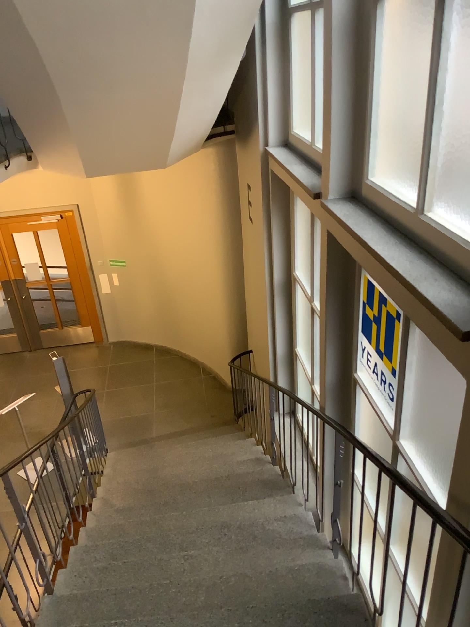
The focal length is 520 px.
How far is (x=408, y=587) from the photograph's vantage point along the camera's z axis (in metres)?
2.02

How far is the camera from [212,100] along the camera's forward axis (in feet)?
12.4

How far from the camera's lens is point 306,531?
3.31 m

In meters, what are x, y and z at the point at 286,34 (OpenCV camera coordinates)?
(0.40, -2.08, 3.96)

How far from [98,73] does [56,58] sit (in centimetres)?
26

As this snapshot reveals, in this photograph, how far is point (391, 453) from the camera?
2.82 meters

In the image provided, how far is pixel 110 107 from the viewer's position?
3.35m

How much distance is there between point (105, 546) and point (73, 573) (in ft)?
1.13

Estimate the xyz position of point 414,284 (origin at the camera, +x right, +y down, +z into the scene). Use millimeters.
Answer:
(662, -83, 1906)

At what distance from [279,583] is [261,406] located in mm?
2136

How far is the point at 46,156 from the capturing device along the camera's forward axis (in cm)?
442

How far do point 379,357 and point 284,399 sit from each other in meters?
1.66

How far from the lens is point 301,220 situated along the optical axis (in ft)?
13.5

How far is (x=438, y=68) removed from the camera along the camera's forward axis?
194 cm

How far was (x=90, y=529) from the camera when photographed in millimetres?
3664

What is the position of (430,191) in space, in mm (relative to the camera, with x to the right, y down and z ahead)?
(810, -475, 2129)

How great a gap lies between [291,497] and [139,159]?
10.3 ft

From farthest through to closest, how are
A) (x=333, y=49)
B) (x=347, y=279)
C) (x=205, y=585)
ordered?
(x=347, y=279), (x=205, y=585), (x=333, y=49)

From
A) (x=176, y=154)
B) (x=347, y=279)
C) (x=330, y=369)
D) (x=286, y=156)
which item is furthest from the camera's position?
(x=176, y=154)

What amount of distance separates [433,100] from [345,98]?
2.49 feet

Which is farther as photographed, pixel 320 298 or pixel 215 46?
pixel 320 298

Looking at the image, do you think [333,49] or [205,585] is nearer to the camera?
[333,49]

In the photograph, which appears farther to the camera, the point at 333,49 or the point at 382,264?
the point at 333,49
